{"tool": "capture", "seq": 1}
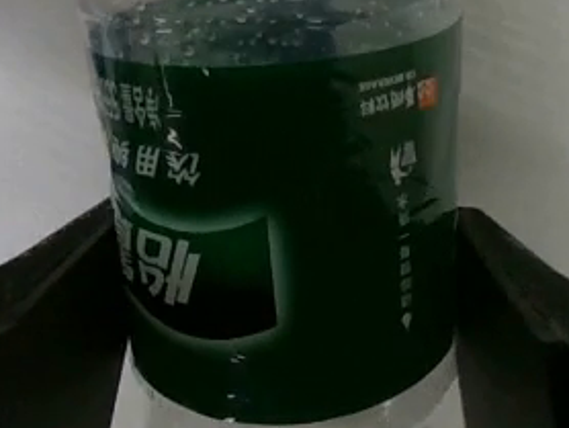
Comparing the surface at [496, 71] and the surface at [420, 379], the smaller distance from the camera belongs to the surface at [420, 379].
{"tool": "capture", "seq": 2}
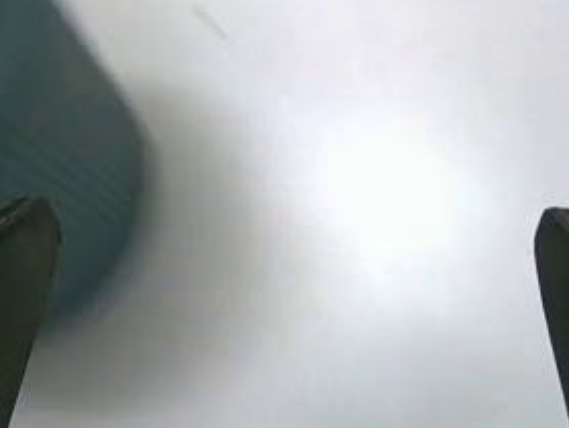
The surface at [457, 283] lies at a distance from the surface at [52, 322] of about 21.6cm.
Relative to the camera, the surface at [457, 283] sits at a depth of 42.0cm.
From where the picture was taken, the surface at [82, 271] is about 40.2cm away.
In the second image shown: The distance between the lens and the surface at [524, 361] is 40.6cm.
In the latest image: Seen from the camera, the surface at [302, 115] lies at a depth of 45.3cm.
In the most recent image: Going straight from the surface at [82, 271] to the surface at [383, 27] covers 21.5cm.
